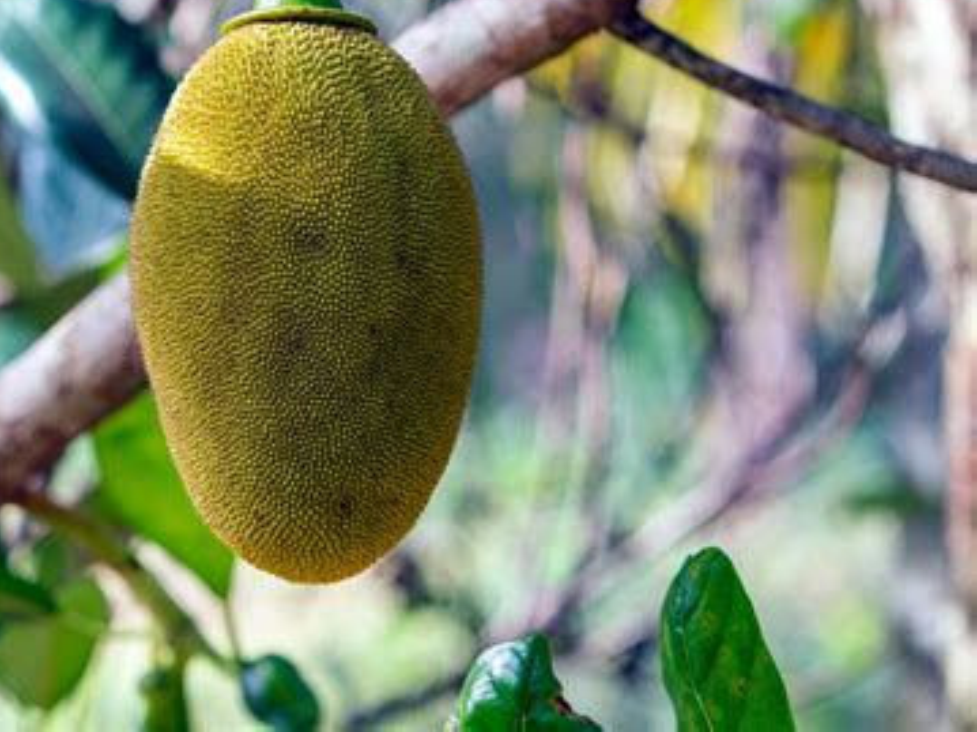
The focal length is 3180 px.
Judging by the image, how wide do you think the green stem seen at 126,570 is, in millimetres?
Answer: ~12 mm
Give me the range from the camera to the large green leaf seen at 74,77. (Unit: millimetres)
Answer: ~1665 mm
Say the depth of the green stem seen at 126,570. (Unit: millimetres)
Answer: ~1497 mm
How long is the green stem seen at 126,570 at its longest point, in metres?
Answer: ~0.126 m
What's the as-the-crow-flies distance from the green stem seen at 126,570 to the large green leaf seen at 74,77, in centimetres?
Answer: ~29.9 cm
